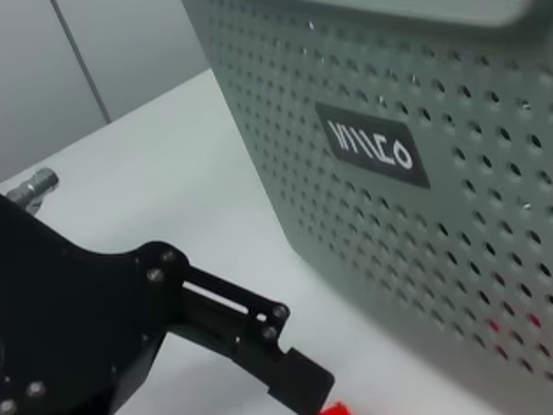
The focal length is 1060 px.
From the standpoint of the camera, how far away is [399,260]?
357 mm

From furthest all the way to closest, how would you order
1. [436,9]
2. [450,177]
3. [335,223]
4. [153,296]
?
1. [335,223]
2. [153,296]
3. [450,177]
4. [436,9]

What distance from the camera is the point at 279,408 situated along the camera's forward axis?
410 millimetres

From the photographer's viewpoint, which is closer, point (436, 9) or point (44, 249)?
point (436, 9)

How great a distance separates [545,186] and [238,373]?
204 mm

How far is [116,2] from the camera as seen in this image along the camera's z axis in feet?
2.612

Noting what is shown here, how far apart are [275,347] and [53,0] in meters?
0.485

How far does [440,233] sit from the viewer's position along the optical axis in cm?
32.1

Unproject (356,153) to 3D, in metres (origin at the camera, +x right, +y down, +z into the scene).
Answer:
(0.026, -0.017, 0.341)

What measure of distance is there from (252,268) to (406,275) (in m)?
0.153

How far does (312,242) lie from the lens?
0.438 metres

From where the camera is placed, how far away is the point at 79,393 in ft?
0.992

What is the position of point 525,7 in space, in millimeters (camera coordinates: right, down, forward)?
(52, -42, 224)

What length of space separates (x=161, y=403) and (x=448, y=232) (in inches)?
6.75

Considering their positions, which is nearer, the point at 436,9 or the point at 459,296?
the point at 436,9

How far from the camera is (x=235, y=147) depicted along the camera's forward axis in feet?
2.048

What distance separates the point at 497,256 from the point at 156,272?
0.112 metres

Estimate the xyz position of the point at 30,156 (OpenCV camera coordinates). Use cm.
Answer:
(-19.2, -3.9, 81.6)

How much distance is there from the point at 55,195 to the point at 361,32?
1.322ft

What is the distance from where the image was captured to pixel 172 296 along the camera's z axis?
0.358 meters

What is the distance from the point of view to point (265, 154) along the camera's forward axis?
433 millimetres

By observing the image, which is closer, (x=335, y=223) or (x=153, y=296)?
(x=153, y=296)

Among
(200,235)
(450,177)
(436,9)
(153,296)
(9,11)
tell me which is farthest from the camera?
(9,11)
